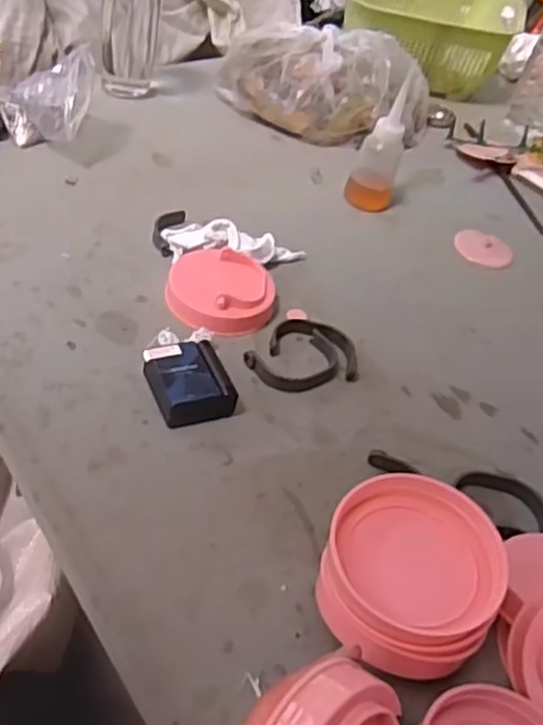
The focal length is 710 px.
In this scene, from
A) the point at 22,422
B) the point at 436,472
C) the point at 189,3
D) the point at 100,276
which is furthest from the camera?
the point at 189,3

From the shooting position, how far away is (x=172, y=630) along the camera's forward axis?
1.345 ft

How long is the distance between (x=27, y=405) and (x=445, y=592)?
0.310 metres

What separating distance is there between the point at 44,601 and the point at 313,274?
1.254ft

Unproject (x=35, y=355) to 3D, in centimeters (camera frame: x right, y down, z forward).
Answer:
(-18.7, -0.5, 54.2)

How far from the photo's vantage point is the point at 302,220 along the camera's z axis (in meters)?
0.746

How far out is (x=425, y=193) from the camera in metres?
0.841

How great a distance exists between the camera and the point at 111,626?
40.4cm

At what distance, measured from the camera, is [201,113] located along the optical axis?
87.1 centimetres

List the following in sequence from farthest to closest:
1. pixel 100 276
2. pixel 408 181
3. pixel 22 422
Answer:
1. pixel 408 181
2. pixel 100 276
3. pixel 22 422

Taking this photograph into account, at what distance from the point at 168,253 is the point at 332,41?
1.268 ft

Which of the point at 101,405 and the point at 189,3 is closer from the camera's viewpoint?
the point at 101,405

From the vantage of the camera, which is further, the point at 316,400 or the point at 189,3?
the point at 189,3

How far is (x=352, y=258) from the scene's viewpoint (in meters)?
0.719

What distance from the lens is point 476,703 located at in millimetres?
408

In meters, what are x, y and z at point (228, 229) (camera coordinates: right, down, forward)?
(-0.042, -0.125, 0.669)

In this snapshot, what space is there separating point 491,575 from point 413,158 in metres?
0.616

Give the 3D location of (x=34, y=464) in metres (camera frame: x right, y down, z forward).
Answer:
(-0.164, 0.071, 0.469)

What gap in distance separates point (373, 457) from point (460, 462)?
0.071m

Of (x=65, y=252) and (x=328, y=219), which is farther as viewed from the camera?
(x=328, y=219)

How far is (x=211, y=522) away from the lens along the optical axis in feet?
1.548

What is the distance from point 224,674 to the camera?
1.298ft

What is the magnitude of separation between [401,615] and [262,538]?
11.0 centimetres
